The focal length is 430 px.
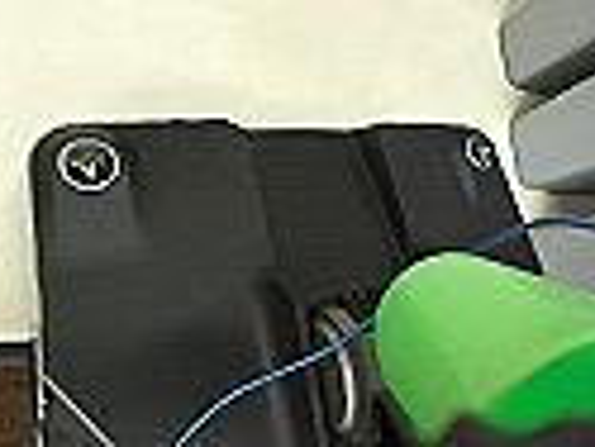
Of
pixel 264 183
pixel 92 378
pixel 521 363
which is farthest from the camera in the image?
pixel 264 183

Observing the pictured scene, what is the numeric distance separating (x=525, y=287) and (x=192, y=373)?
0.34m

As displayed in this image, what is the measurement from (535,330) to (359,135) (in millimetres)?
529

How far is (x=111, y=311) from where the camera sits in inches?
15.94

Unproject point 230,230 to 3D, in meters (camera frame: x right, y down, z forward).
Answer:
(-0.069, 0.007, 0.459)

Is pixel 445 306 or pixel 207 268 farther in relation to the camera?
pixel 207 268

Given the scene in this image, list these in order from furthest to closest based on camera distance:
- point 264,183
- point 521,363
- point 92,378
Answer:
point 264,183
point 92,378
point 521,363

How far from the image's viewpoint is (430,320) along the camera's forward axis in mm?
143

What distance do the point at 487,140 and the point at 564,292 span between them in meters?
0.59

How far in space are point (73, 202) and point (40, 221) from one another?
3.2cm

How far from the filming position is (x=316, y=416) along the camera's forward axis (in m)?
0.38

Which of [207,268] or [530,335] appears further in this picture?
[207,268]

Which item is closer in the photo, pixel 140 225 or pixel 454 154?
pixel 140 225

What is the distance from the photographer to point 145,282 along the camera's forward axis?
0.42m

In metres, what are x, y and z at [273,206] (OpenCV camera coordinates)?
(-0.028, -0.020, 0.527)

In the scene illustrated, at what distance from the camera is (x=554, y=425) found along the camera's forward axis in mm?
75

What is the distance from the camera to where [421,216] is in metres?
0.57

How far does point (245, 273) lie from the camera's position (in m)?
0.45

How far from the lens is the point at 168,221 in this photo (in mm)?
445

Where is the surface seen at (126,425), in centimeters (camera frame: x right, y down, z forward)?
(-14.6, 17.3, 37.8)

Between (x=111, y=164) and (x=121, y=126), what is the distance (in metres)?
0.05

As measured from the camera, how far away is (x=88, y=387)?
1.242 feet

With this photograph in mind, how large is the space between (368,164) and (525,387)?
518 mm
